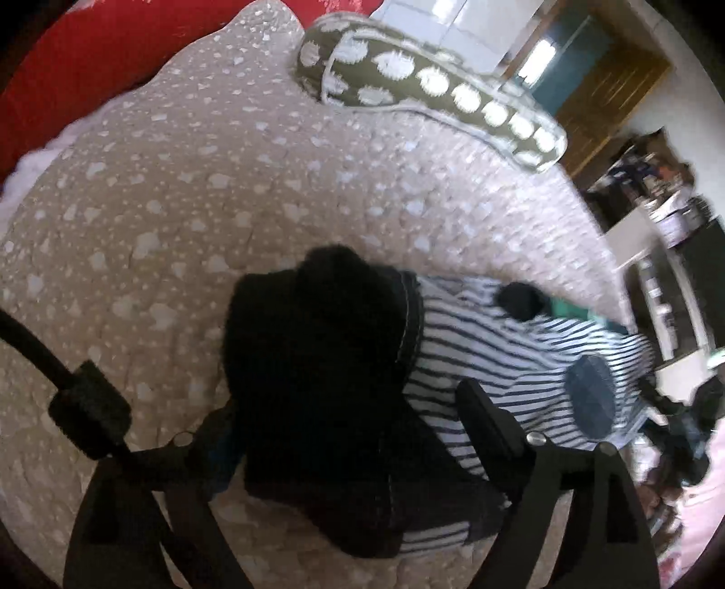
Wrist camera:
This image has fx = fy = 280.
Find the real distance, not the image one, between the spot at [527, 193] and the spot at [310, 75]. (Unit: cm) 31.8 centimetres
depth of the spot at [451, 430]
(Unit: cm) 11.9 centimetres
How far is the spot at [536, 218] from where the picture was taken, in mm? 291 millimetres
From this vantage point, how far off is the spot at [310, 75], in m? 0.232 metres
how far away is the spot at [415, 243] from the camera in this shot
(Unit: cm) 18.4 centimetres
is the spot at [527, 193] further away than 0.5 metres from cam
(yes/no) no
